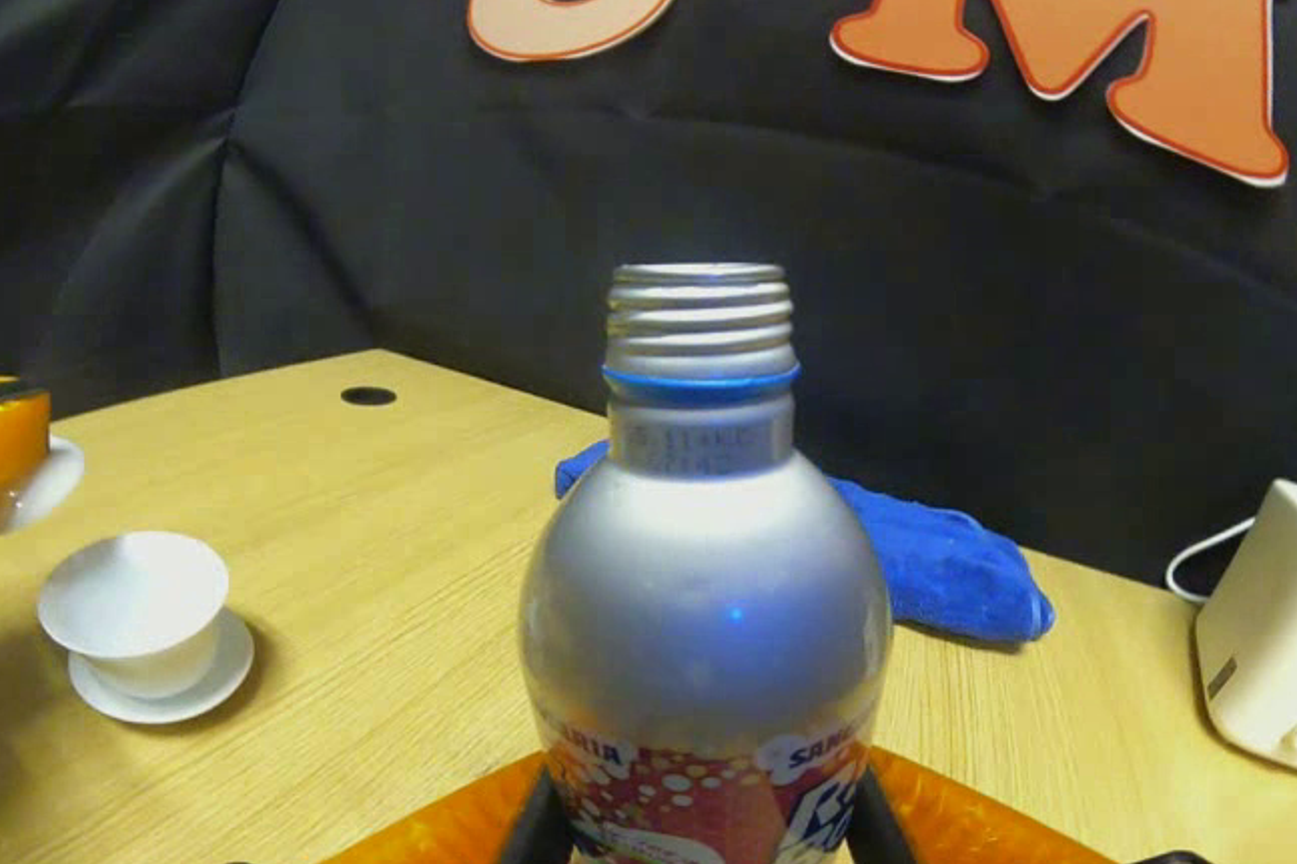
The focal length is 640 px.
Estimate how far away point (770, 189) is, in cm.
41.6
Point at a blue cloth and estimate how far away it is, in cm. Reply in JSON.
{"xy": [957, 572], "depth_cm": 34.6}
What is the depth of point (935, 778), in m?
0.116
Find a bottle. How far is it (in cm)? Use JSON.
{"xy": [706, 596], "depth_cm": 7.9}
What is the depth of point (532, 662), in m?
0.090
